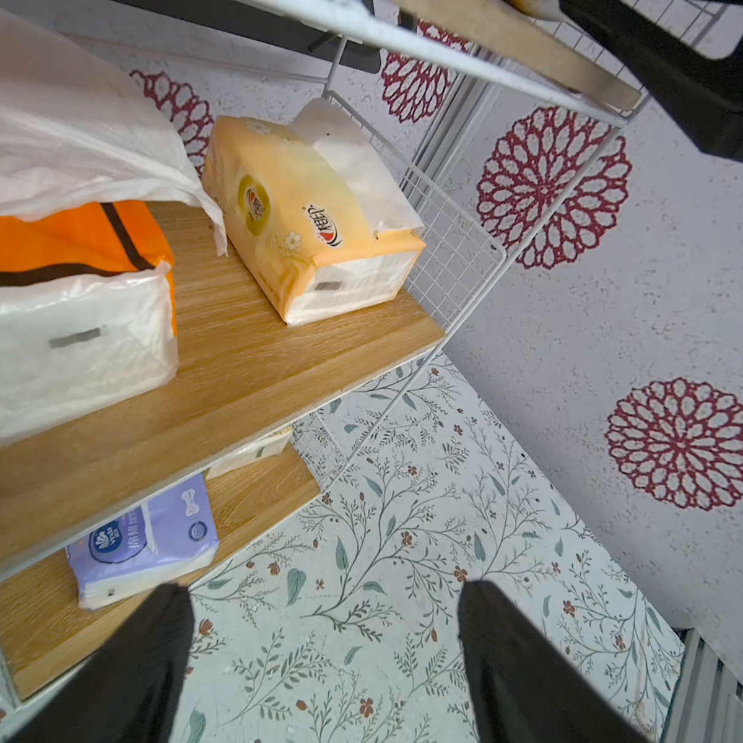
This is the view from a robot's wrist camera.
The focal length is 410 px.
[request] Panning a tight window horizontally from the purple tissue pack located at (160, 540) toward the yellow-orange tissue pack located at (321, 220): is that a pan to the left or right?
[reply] Right.
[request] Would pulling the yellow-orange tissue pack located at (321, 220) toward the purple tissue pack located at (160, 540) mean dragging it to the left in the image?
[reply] Yes.
